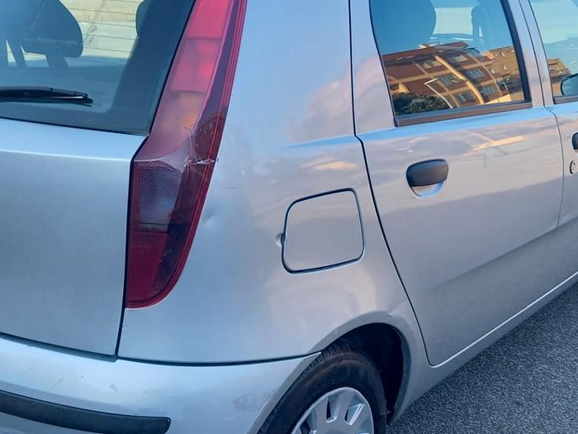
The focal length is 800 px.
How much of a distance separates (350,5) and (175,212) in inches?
30.2

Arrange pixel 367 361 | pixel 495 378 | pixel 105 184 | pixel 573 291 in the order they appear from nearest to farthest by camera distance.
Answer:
pixel 105 184, pixel 367 361, pixel 495 378, pixel 573 291

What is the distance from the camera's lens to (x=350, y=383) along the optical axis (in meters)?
2.08

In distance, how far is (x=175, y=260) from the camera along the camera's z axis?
5.43 feet

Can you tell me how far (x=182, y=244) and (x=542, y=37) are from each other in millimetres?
1830

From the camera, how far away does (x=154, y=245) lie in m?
1.65

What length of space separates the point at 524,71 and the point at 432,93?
629 millimetres

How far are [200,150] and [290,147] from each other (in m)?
0.23

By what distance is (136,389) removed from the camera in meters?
1.64

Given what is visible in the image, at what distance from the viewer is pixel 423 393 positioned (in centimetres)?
253

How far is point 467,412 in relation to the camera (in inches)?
120

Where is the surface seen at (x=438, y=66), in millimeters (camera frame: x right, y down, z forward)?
(431, -436, 2384)

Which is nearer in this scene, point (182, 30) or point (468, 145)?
point (182, 30)

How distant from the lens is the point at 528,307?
3.09 m

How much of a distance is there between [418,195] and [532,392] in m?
1.46

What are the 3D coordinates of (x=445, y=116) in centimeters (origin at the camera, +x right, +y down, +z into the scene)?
(44, -29, 233)

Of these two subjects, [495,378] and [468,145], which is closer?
[468,145]

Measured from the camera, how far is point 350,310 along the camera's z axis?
1949mm

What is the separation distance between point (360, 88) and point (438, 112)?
372mm

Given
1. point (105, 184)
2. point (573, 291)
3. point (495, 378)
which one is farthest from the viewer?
point (573, 291)

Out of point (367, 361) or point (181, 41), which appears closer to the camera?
point (181, 41)

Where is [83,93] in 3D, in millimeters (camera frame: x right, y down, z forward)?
(-460, -275, 1782)

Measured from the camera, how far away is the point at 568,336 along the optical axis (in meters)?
3.75
